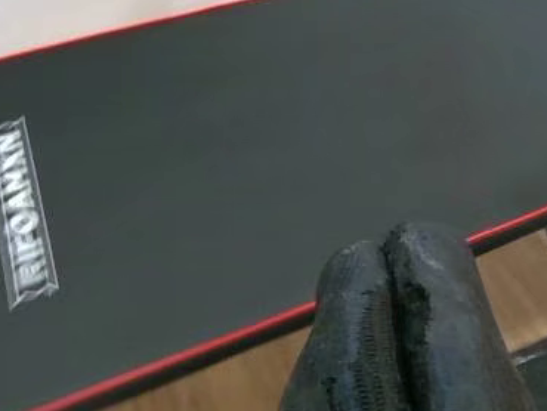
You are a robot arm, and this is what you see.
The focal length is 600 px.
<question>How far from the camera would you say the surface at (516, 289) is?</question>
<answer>The surface at (516, 289) sits about 843 mm away.</answer>
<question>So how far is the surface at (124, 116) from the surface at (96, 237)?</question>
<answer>99 mm</answer>
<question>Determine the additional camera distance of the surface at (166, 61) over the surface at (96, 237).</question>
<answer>Roughly 70 mm.</answer>
